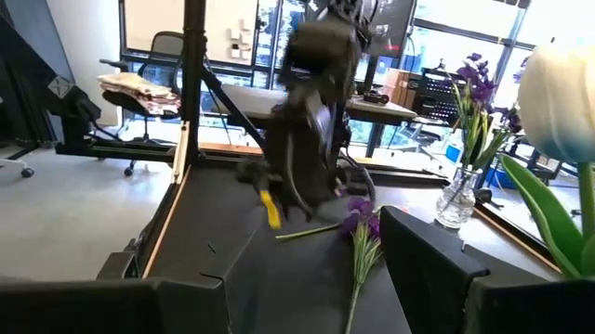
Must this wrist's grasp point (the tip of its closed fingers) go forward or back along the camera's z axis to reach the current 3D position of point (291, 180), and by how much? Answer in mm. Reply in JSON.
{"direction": "forward", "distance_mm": 202}

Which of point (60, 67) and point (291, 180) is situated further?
point (60, 67)

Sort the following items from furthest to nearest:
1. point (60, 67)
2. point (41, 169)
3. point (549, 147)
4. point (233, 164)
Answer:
point (60, 67)
point (41, 169)
point (233, 164)
point (549, 147)

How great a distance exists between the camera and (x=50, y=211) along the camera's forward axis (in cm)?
184.3

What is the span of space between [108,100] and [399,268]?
283.2 cm

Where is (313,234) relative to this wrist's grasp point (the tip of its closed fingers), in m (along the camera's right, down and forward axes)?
(0.010, 0.103, 0.446)

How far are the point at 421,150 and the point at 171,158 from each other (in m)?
3.810

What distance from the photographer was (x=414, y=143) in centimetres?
401.0

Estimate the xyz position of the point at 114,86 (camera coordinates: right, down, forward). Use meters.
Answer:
(-1.455, -0.631, 2.319)

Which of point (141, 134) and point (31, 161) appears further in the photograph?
point (141, 134)

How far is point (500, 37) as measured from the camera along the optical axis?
3658mm

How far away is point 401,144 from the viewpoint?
4017 millimetres

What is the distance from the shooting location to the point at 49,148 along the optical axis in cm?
268.6

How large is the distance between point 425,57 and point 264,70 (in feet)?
6.352

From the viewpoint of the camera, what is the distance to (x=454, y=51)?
3.639 metres

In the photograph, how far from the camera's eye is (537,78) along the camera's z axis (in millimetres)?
102

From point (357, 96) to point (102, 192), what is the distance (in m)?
1.926

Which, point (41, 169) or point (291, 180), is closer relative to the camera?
point (291, 180)

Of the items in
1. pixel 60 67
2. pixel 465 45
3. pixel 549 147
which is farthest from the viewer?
pixel 465 45

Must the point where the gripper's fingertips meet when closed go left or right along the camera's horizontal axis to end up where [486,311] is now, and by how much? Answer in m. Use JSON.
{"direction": "right", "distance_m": 0.024}

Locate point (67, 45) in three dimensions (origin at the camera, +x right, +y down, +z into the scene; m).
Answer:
(-2.184, -1.135, 2.773)

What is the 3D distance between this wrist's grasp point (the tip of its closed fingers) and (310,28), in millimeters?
271

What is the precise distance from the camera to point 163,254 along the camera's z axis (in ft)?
1.430

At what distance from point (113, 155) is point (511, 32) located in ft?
14.772

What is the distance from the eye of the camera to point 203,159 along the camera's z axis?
2.446 ft

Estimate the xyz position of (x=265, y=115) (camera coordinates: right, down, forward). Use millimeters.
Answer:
(-136, -193, 1107)

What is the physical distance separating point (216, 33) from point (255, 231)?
10.960ft
